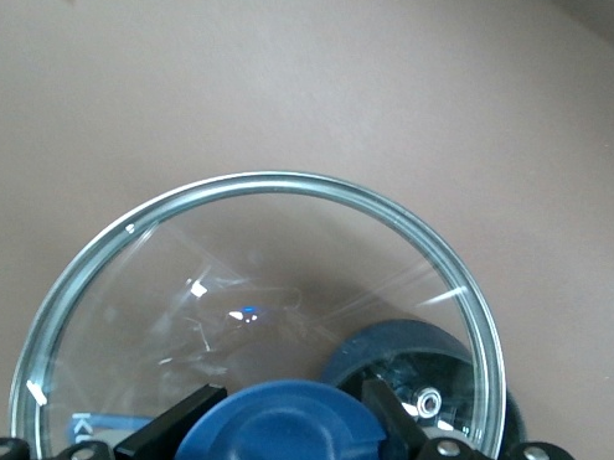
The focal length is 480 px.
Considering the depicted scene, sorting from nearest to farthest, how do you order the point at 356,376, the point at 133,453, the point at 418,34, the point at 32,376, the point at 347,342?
the point at 133,453, the point at 32,376, the point at 356,376, the point at 347,342, the point at 418,34

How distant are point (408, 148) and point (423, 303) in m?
0.135

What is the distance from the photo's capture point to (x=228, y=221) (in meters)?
0.374

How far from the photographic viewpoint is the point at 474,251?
1.395ft

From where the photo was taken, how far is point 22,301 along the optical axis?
0.446 metres

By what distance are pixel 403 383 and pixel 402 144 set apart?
0.240 m

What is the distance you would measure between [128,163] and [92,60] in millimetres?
92

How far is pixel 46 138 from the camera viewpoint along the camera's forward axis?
0.423 m

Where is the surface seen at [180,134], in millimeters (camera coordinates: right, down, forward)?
(-110, -83, 419)

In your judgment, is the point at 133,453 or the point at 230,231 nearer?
the point at 133,453

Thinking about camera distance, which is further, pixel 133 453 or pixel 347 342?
pixel 347 342

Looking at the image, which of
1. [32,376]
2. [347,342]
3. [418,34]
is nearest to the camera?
[32,376]

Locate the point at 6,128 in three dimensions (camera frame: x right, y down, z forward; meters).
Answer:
(-0.262, -0.089, 0.423)

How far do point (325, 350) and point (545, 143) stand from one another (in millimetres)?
259

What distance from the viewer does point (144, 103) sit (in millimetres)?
416

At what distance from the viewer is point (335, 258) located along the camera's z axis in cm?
37.6

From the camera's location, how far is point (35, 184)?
0.430m

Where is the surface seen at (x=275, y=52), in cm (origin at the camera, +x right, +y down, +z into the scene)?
(-2.6, -15.1, 40.6)

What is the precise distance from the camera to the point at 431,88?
405 mm

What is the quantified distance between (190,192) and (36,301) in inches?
13.64

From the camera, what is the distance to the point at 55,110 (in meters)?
0.419

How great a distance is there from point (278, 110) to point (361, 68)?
0.261 feet

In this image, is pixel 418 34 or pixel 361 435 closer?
pixel 361 435
